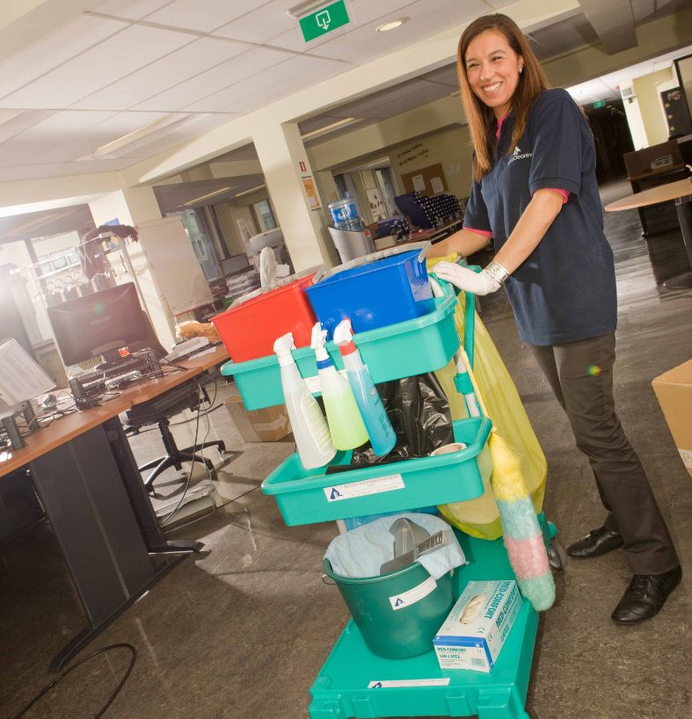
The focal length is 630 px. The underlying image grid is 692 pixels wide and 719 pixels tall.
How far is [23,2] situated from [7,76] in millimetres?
868

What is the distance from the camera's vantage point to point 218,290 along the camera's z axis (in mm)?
8406

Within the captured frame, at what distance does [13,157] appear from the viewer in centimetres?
491

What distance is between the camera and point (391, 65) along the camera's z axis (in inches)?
223

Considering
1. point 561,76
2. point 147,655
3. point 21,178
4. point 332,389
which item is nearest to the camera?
point 332,389

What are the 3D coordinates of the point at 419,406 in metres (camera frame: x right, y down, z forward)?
(0.19, 0.12, 1.62)

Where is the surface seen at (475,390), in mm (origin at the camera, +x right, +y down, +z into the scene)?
(306, 74, 1489)

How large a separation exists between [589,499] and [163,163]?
561 cm

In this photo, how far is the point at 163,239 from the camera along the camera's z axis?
6.96 meters

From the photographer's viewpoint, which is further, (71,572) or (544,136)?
(71,572)

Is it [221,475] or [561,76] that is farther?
[561,76]

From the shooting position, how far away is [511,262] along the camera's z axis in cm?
148

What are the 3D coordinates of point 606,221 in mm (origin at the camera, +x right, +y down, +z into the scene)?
(4082, -2158, 9859)

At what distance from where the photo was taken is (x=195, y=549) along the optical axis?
304 centimetres

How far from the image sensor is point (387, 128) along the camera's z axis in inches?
407

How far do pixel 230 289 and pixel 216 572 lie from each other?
443cm

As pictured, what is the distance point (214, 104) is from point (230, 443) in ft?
9.42

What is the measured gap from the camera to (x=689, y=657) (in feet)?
4.96

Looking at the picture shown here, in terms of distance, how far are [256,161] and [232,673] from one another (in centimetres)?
904

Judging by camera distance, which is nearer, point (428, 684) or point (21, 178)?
point (428, 684)

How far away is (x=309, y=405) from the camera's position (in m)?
1.39

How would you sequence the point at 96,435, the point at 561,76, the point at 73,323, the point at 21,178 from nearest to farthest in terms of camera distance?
the point at 96,435 → the point at 73,323 → the point at 21,178 → the point at 561,76

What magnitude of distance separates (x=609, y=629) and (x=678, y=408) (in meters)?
0.64
